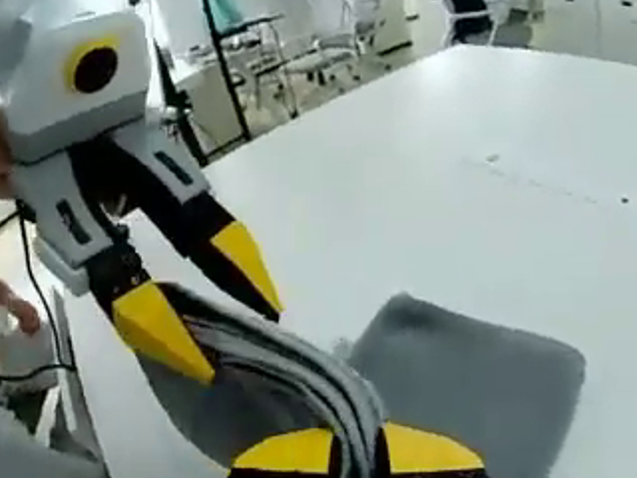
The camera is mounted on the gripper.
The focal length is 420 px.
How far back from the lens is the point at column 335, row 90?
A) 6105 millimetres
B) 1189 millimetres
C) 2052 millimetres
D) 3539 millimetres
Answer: D) 3539 millimetres
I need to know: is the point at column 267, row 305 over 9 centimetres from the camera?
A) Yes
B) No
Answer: A) Yes
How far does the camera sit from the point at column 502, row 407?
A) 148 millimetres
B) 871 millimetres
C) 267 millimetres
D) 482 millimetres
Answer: C) 267 millimetres
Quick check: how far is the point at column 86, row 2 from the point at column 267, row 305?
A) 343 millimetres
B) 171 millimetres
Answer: B) 171 millimetres
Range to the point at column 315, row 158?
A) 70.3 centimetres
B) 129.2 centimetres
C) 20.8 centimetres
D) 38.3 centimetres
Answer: A) 70.3 centimetres
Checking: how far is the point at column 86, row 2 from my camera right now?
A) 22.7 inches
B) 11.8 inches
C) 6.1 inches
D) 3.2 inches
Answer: C) 6.1 inches
